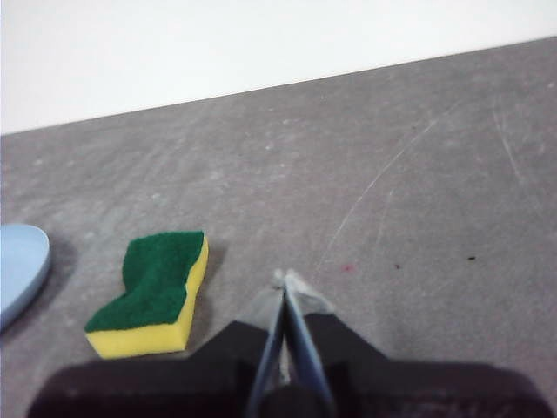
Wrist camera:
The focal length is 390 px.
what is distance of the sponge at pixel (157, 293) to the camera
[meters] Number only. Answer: 0.28
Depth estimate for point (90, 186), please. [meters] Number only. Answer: 0.54
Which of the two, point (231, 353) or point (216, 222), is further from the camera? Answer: point (216, 222)
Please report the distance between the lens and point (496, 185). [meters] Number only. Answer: 0.36
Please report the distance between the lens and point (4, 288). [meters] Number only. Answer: 0.37
